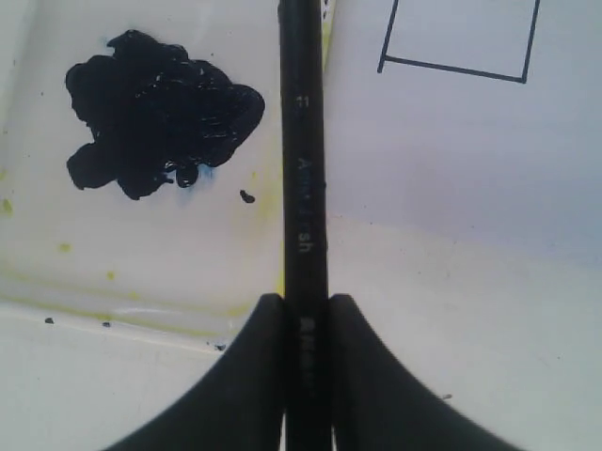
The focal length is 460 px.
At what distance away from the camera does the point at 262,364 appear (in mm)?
84

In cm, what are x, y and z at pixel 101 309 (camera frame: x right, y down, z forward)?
(-11.3, 6.0, 26.5)

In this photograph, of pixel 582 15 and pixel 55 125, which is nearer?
pixel 582 15

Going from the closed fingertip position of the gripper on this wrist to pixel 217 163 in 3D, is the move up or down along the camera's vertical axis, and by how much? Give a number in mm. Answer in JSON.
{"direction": "up", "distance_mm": 57}

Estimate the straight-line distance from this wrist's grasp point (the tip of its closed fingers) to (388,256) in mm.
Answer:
143

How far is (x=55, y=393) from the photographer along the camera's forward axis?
0.27 metres

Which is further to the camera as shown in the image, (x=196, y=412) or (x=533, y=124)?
(x=533, y=124)

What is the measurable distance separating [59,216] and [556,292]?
0.28 meters

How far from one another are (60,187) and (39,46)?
3.86 inches

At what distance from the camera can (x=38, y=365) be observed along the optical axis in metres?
0.27

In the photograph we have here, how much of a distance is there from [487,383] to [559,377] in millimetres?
35

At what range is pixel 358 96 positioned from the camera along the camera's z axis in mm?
273

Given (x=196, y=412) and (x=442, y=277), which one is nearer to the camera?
(x=196, y=412)

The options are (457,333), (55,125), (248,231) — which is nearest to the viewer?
(457,333)

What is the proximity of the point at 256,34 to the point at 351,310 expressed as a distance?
22.4 centimetres

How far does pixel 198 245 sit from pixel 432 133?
5.83 inches

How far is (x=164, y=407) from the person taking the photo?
256mm

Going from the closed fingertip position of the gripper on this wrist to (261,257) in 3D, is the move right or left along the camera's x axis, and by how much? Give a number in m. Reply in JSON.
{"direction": "left", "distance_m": 0.024}

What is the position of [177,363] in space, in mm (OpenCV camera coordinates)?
(-68, 88, 259)

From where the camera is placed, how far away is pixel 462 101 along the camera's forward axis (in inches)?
10.39

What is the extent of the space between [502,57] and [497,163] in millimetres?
62

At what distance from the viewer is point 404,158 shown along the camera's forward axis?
263mm

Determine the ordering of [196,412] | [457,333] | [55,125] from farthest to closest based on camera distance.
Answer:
[55,125], [457,333], [196,412]

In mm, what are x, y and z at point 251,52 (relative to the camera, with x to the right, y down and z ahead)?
(-29, -93, 283)

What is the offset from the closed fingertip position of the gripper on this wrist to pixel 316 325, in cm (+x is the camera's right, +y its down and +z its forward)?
(0.2, -0.4, -1.4)

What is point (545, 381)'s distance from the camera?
0.23 m

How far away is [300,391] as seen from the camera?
0.10m
